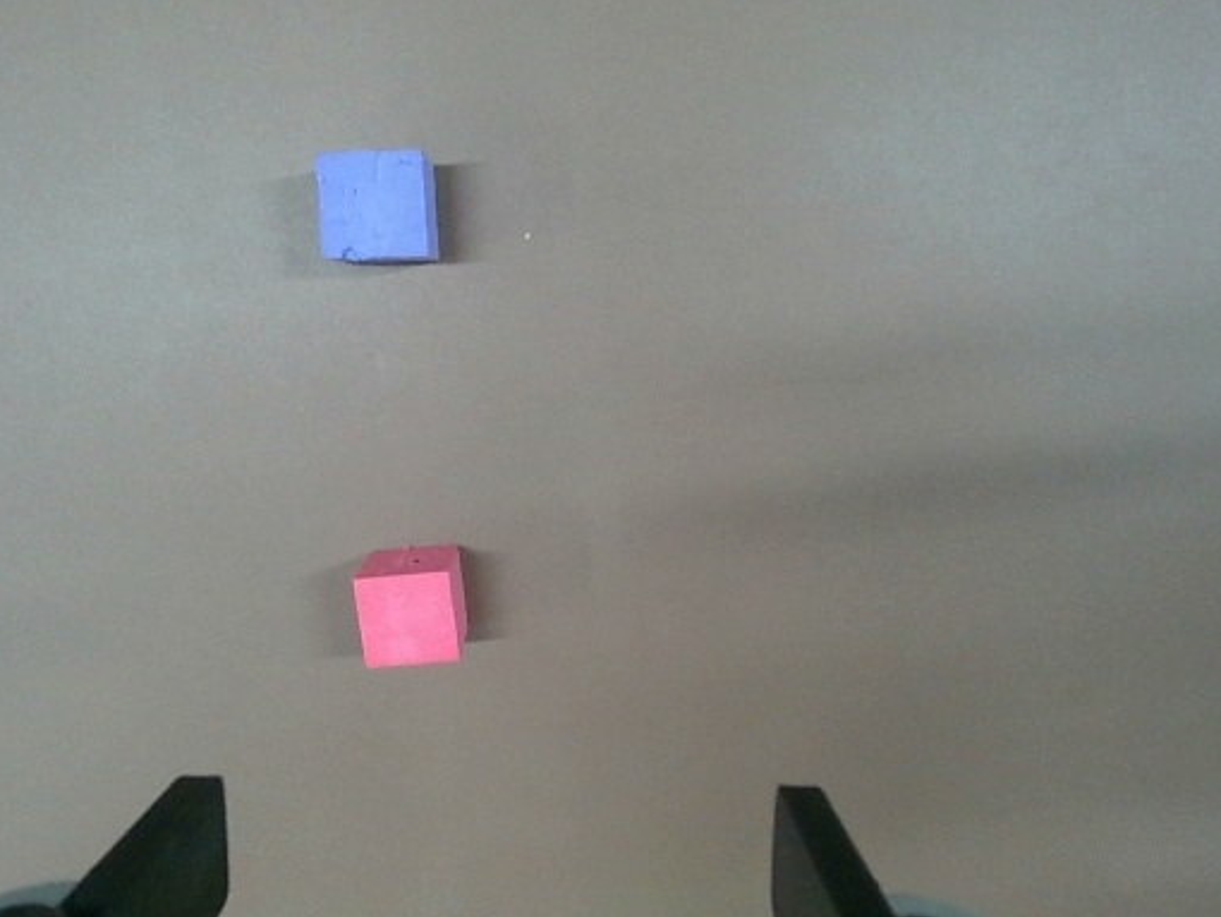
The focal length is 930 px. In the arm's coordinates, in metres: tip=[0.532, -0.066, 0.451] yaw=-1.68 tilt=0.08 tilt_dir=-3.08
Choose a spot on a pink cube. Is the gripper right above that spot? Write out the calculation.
Pink cube: pixel (412, 614)
Going straight down, the gripper lands at: (536, 468)
Error right in the picture ≈ -0.078 m
Error up in the picture ≈ -0.082 m
Picture right, in the arm's axes = (cos(yaw), sin(yaw)) = (cos(-1.68), sin(-1.68)) = (-0.109, -0.994)
Picture up, in the arm's axes = (-sin(yaw), cos(yaw)) = (0.994, -0.109)
Move = error right · picture right + error up · picture up = -0.078 · (-0.109, -0.994) + (-0.082) · (0.994, -0.109) = (-0.073, 0.086) m
Target = tip + move = (0.532, -0.066) + (-0.073, 0.086) = (0.459, 0.020) m
Distance to move = √((-0.073)² + 0.086²) = 0.113 m
Lined up (within 0.02 m)? 0.113 ≥ 0.02, so no
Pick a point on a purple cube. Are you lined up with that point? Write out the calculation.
Purple cube: pixel (374, 190)
Going straight down, the gripper lands at: (536, 468)
Error right in the picture ≈ -0.087 m
Error up in the picture ≈ 0.170 m
Picture right, in the arm's axes = (cos(yaw), sin(yaw)) = (cos(-1.68), sin(-1.68)) = (-0.109, -0.994)
Picture up, in the arm's axes = (-sin(yaw), cos(yaw)) = (0.994, -0.109)
Move = error right · picture right + error up · picture up = -0.087 · (-0.109, -0.994) + 0.170 · (0.994, -0.109) = (0.178, 0.068) m
Target = tip + move = (0.532, -0.066) + (0.178, 0.068) = (0.710, 0.002) m
Distance to move = √(0.178² + 0.068²) = 0.191 m
Lined up (within 0.02 m)? 0.191 ≥ 0.02, so no
